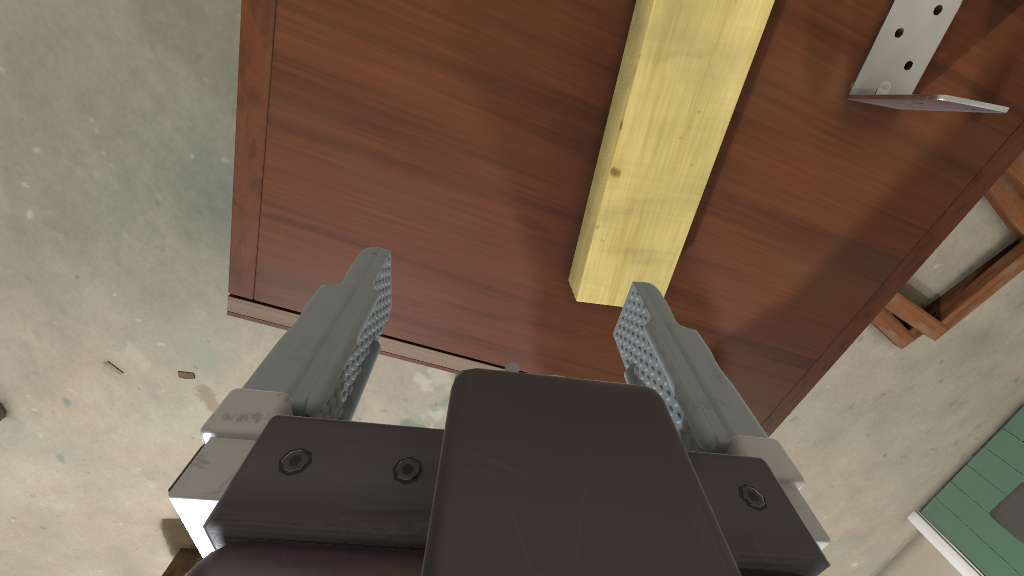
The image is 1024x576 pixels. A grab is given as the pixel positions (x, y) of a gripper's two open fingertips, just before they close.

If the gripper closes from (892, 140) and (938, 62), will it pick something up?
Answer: Yes

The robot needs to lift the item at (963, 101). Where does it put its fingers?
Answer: [[901, 127], [931, 77]]

